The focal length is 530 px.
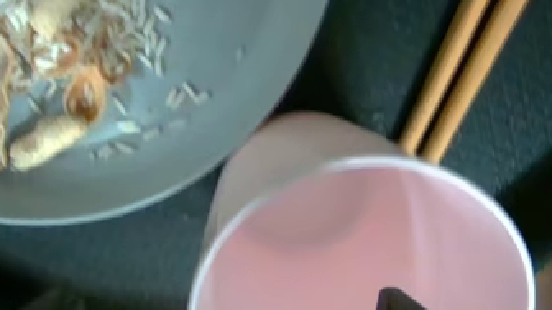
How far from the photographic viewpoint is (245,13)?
0.17m

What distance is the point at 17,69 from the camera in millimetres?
163

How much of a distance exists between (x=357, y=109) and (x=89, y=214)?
10.1 cm

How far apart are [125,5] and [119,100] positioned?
0.106ft

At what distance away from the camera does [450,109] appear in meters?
0.20

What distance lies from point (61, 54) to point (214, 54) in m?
0.05

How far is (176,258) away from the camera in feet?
0.67

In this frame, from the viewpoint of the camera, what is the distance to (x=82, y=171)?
18.2 cm

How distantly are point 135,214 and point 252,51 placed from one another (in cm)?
7.5

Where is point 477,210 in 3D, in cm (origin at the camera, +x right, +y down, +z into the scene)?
(4.5, 1.2, 12.5)

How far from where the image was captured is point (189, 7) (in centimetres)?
17.3

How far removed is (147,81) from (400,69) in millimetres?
90

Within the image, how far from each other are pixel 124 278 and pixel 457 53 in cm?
14.8

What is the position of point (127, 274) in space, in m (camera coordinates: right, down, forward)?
(-0.058, 0.046, 0.205)

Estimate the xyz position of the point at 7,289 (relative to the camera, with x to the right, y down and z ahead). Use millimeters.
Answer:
(-101, 51, 195)

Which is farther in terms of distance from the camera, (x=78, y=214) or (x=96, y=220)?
(x=96, y=220)

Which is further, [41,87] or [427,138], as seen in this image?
[427,138]

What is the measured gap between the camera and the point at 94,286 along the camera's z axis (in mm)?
205

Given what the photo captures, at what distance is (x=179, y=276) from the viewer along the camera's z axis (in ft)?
0.68

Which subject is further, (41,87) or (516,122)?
(516,122)

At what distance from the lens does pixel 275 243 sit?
0.19 m
